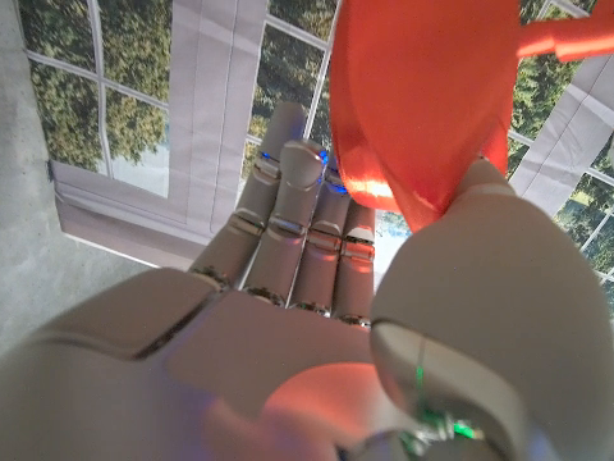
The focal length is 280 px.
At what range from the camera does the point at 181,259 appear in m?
0.817

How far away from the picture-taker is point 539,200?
22.94 inches

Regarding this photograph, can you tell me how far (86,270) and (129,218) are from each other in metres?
0.460

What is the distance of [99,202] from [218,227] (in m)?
0.280

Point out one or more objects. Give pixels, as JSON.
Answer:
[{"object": "ribbon", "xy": [417, 95]}]

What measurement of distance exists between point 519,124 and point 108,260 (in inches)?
53.70

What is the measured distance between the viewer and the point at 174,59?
584 millimetres

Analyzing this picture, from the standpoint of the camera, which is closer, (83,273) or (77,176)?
(77,176)

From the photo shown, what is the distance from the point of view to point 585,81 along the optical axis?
47.6 centimetres

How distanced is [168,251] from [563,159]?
0.969 metres

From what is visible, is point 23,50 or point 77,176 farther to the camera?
point 77,176

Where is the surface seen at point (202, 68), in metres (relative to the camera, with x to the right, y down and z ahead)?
(-0.188, -0.279, 0.581)

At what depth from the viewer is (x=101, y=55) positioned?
0.604 metres

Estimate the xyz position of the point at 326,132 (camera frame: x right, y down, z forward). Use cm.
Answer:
(4.6, -18.6, 59.5)

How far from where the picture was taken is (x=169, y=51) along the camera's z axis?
1.901 ft

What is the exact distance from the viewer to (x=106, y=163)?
2.345ft

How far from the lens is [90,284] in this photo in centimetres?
113.5

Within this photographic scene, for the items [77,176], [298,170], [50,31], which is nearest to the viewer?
[298,170]
